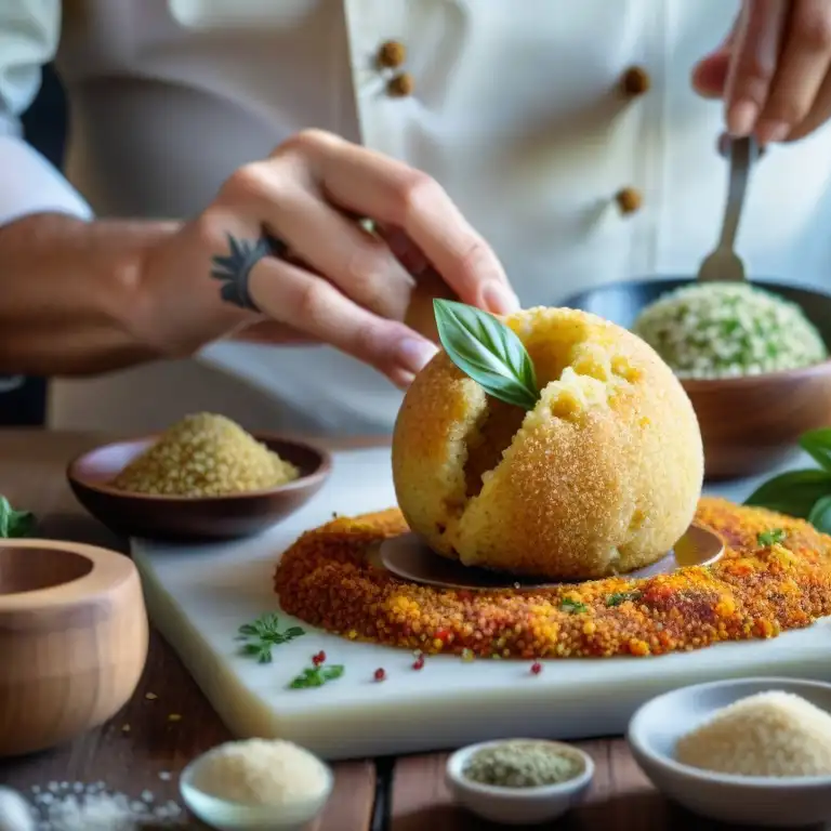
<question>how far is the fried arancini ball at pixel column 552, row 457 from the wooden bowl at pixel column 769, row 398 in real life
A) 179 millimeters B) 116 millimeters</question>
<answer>A</answer>
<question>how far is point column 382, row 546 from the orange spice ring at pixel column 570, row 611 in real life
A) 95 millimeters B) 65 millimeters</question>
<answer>A</answer>
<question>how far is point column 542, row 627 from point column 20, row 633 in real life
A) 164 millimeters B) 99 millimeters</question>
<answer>A</answer>
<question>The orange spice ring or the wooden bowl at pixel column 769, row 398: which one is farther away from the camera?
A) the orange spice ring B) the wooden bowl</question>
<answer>B</answer>
